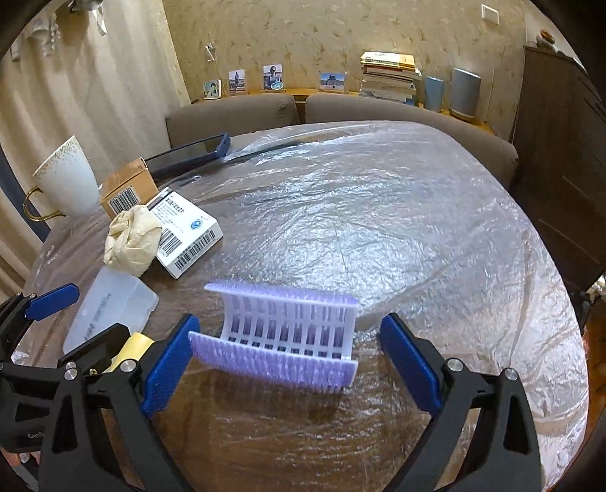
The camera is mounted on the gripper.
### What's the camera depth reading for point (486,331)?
About 97 millimeters.

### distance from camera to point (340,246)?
It's about 150 millimeters away.

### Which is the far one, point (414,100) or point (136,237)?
It would be point (414,100).

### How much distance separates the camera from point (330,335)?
The depth is 110 millimeters.

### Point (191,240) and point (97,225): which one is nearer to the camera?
Point (191,240) is nearer the lens.

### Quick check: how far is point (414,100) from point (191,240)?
Just about 1072 millimeters.

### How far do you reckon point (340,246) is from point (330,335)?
It's about 62 millimeters.

